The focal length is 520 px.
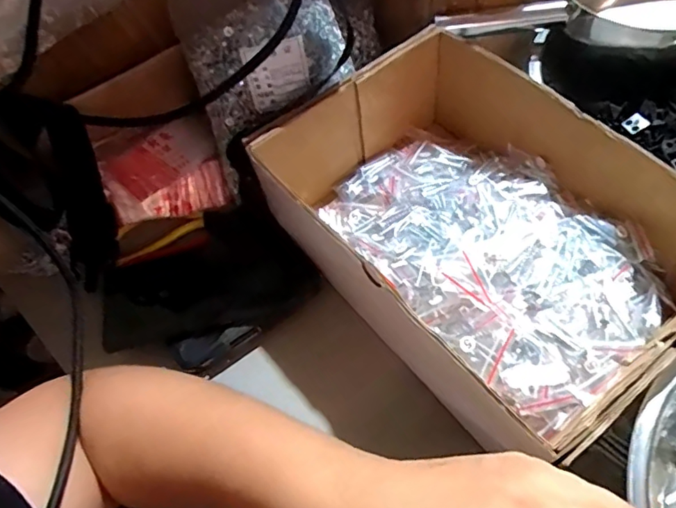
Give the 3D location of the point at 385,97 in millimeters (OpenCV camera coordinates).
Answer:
(41, -130, 439)

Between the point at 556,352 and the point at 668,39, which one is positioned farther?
the point at 668,39

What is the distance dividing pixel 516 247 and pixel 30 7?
326mm

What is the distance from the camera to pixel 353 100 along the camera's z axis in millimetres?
418

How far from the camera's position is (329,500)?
219mm

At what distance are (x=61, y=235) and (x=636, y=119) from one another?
47.4 cm

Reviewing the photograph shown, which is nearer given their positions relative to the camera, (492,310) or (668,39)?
(492,310)

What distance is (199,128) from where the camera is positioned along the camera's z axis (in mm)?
475

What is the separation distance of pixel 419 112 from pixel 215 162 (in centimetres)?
18.7

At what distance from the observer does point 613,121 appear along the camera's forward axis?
40.4 centimetres

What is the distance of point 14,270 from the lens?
0.46 m

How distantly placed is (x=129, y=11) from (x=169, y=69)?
0.08 meters

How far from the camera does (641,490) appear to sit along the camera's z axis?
27.0 centimetres

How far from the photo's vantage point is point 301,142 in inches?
16.08

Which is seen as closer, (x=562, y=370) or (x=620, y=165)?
(x=562, y=370)

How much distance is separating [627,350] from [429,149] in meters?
0.23

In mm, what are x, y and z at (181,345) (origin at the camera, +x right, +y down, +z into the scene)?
(-115, 68, 393)

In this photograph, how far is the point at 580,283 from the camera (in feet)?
1.10

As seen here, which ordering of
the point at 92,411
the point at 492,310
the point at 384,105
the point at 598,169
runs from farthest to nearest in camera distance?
the point at 384,105 → the point at 598,169 → the point at 492,310 → the point at 92,411

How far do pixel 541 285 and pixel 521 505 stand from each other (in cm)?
17.3

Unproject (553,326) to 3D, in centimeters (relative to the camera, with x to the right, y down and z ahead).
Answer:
(13.7, 4.7, 32.7)

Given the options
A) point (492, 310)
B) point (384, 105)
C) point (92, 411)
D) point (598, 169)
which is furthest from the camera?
point (384, 105)

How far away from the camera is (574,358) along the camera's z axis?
0.31m
